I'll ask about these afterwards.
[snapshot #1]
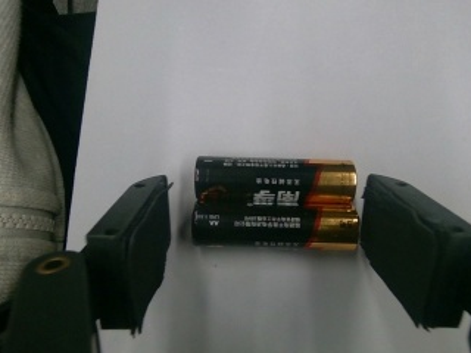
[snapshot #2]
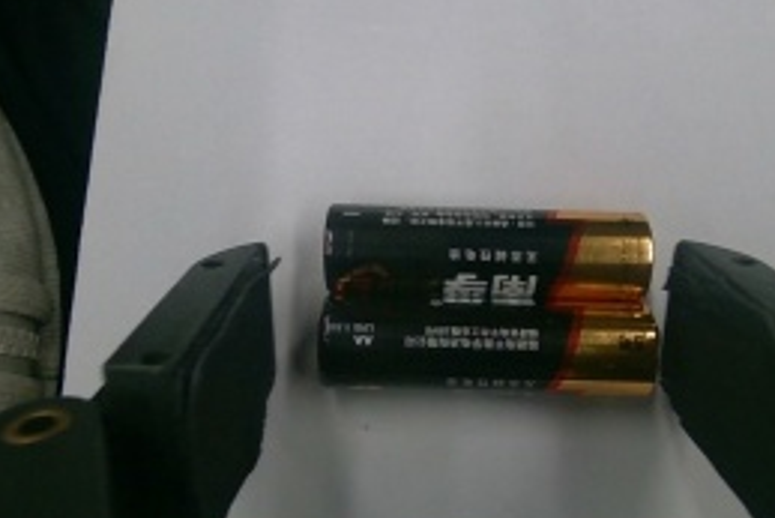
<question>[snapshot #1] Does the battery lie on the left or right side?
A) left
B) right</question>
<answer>B) right</answer>
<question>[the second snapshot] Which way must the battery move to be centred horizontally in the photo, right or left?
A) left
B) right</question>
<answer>A) left</answer>
